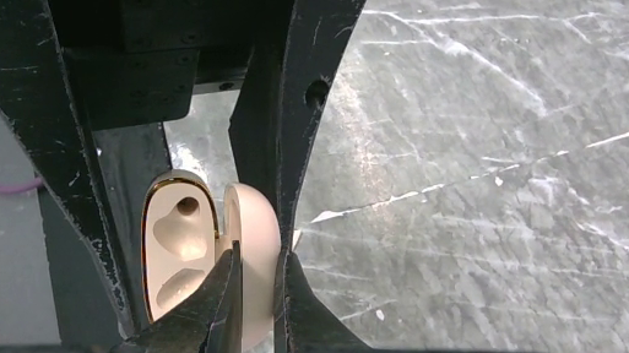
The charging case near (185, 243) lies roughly 1 inch from the fingertips.
